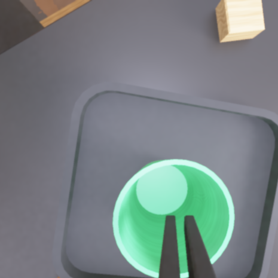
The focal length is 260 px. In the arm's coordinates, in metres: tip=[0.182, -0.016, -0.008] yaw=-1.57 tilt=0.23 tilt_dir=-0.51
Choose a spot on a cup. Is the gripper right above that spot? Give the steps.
Cup: at (176, 200)
Where the gripper would land: (166, 194)
Error right in the picture ≈ 0.010 m
Error up in the picture ≈ -0.006 m
Picture right, in the arm's axes = (cos(yaw), sin(yaw)) = (cos(-1.57), sin(-1.57)) = (0.001, -1.000)
Picture up, in the arm's axes = (-sin(yaw), cos(yaw)) = (1.000, 0.001)
Move = error right * picture right + error up * picture up = 0.010 * (0.001, -1.000) + (-0.006) * (1.000, 0.001) = (-0.006, -0.010) m
Goal = tip + move = (0.182, -0.016) + (-0.006, -0.010) = (0.176, -0.026) m
Length of the move = sqrt((-0.006)^2 + (-0.010)^2) = 0.012 m
Lined up (within 0.02 m)? 0.012 < 0.02, so yes
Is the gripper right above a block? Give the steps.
Block: at (239, 19)
Where the gripper would land: (166, 194)
Error right in the picture ≈ 0.060 m
Error up in the picture ≈ 0.154 m
Picture right, in the arm's axes = (cos(yaw), sin(yaw)) = (cos(-1.57), sin(-1.57)) = (0.001, -1.000)
Picture up, in the arm's axes = (-sin(yaw), cos(yaw)) = (1.000, 0.001)
Move = error right * picture right + error up * picture up = 0.060 * (0.001, -1.000) + 0.154 * (1.000, 0.001) = (0.154, -0.060) m
Goal = tip + move = (0.182, -0.016) + (0.154, -0.060) = (0.336, -0.076) m
Length of the move = sqrt(0.154^2 + (-0.060)^2) = 0.165 m
Lined up (within 0.02 m)? 0.165 >= 0.02, so no
